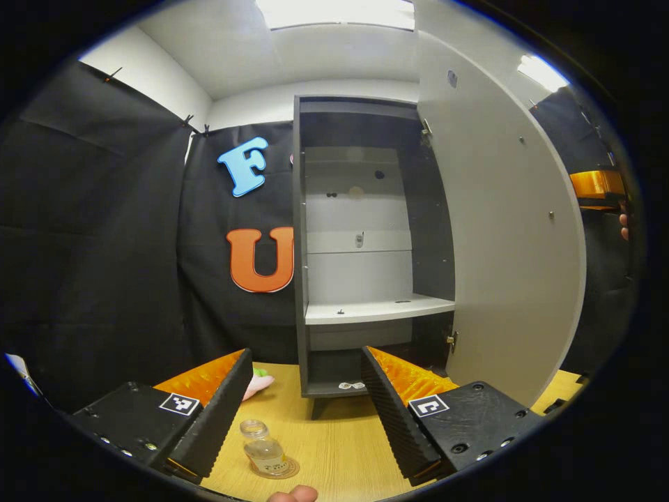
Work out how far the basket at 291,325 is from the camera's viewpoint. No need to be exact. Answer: I don't see any basket in this image.
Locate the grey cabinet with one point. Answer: 358,245
